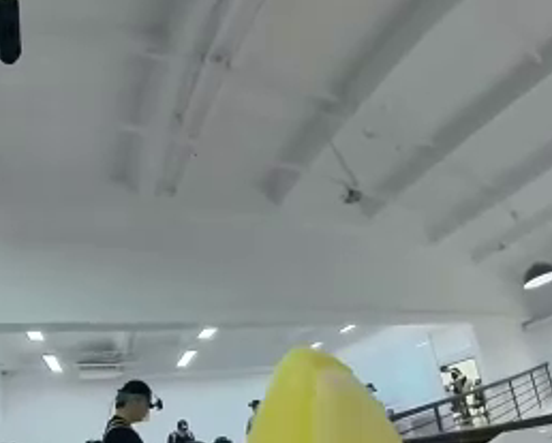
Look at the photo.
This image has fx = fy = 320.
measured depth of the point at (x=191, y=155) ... 276 centimetres
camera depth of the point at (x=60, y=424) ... 505 centimetres
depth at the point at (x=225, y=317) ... 284 centimetres
